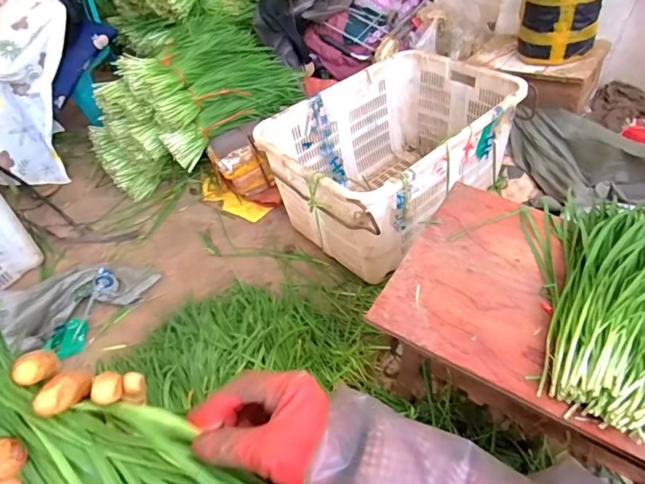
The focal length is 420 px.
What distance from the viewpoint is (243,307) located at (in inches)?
44.24

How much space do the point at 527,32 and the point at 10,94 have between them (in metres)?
1.743

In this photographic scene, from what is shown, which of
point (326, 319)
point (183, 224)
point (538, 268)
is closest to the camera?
point (538, 268)

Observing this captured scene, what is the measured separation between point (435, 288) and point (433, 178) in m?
0.447

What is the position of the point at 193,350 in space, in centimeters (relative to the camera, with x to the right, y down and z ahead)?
(-29.0, 24.5, 98.5)

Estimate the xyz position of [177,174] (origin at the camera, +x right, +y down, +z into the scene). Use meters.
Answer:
(-0.523, -0.245, 1.576)

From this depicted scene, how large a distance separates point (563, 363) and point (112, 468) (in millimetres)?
550

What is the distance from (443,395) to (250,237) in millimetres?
772

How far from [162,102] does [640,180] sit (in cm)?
149.3

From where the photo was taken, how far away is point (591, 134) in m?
1.320

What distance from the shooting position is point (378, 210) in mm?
970

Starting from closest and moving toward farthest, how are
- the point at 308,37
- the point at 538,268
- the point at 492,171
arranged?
1. the point at 538,268
2. the point at 492,171
3. the point at 308,37

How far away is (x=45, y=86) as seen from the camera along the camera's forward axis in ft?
4.934

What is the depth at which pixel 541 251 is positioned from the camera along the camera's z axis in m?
0.753

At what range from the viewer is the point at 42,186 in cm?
159.4

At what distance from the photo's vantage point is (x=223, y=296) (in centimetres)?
118.4

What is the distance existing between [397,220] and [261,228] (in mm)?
536

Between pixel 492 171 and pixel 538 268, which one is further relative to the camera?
pixel 492 171

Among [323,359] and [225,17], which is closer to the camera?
[323,359]

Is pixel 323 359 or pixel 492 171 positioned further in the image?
pixel 492 171

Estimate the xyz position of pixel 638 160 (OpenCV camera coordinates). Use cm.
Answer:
(95.7, -24.6, 122.2)

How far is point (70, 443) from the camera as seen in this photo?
0.278m

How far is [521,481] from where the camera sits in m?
0.302
